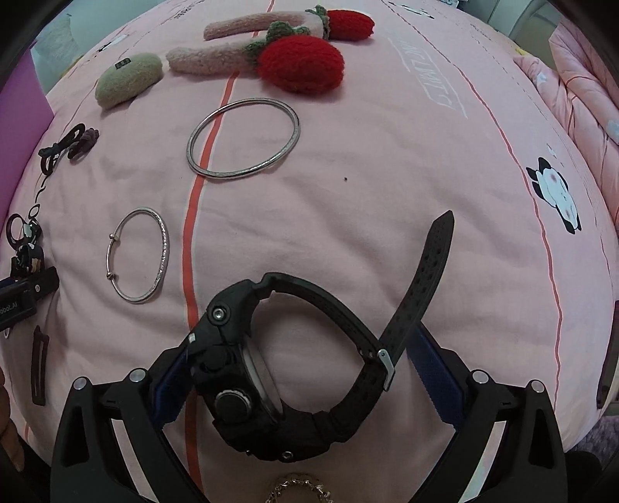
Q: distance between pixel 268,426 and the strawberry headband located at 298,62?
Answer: Estimated: 18.8 cm.
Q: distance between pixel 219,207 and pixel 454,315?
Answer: Estimated: 12.8 cm.
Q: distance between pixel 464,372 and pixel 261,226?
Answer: Estimated: 10.5 cm.
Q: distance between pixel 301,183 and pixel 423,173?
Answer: Estimated: 7.1 cm.
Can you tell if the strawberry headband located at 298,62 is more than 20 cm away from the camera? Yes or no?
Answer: No
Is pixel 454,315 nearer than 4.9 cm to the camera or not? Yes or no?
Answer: No
